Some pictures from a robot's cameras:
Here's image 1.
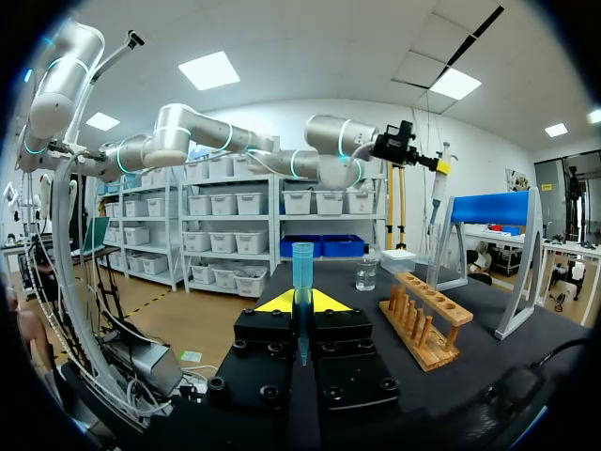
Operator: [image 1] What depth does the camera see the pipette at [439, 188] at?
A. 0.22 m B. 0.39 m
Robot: B. 0.39 m
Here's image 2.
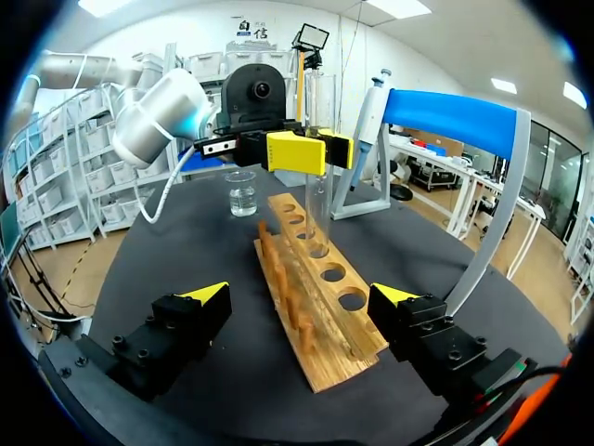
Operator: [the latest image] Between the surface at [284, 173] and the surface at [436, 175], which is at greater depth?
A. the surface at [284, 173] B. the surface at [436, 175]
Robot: B. the surface at [436, 175]
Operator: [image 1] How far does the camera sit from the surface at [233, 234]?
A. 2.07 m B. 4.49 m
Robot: A. 2.07 m
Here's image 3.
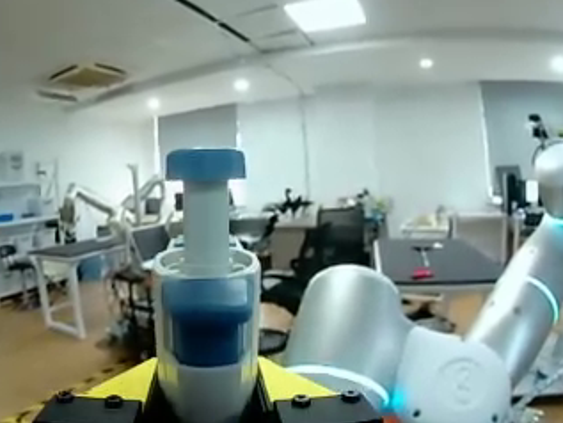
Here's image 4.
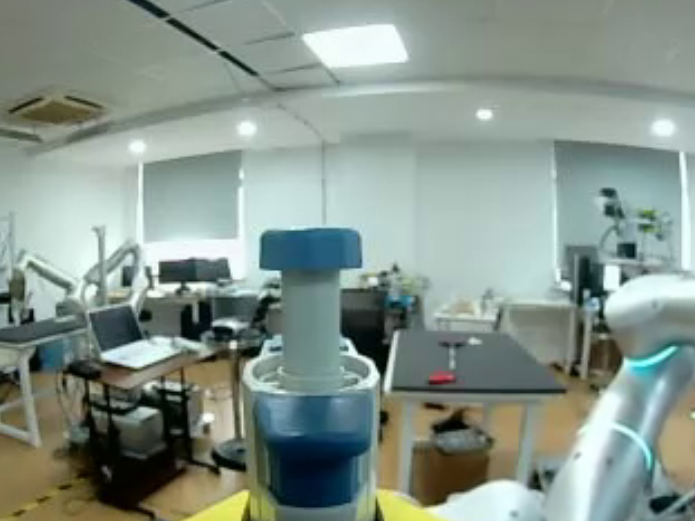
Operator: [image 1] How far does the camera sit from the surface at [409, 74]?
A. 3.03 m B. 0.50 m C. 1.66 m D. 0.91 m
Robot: C. 1.66 m
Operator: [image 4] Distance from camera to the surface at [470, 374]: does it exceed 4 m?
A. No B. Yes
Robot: A. No
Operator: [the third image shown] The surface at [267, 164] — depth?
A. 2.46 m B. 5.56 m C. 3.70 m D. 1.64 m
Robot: B. 5.56 m
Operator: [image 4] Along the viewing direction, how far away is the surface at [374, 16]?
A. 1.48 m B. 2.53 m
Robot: B. 2.53 m
